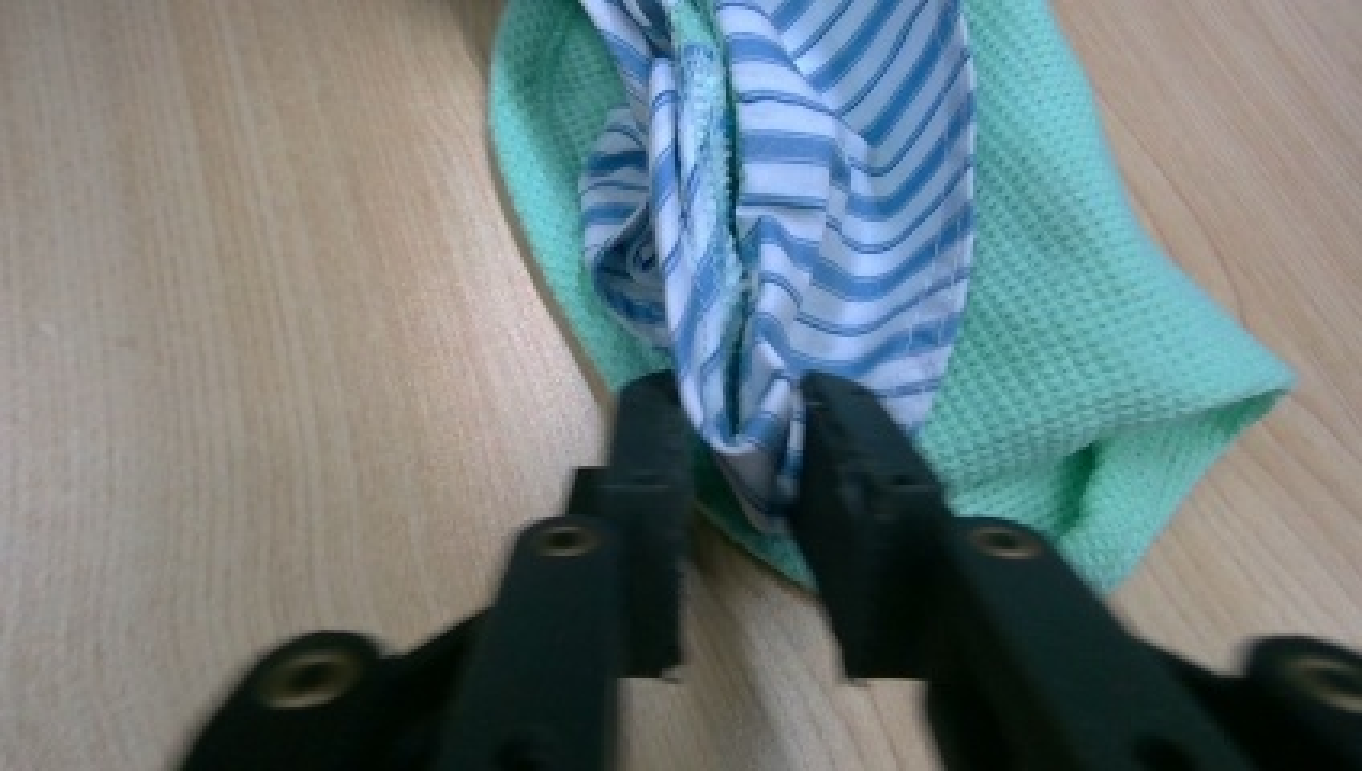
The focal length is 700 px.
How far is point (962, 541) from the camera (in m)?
0.07
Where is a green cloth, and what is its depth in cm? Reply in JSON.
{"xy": [1109, 377], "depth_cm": 11.5}
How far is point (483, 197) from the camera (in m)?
0.13
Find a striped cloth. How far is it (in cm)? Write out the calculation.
Location: (778, 184)
Endpoints: (589, 263), (968, 263)
Span in pixels = 968 - 589 = 379 px
Physical span ≈ 5.7 cm
Depth = focal length * physical span / span in pixels = 700 * 5.7 / 379 = 10.5 cm
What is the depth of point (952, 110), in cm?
10.7
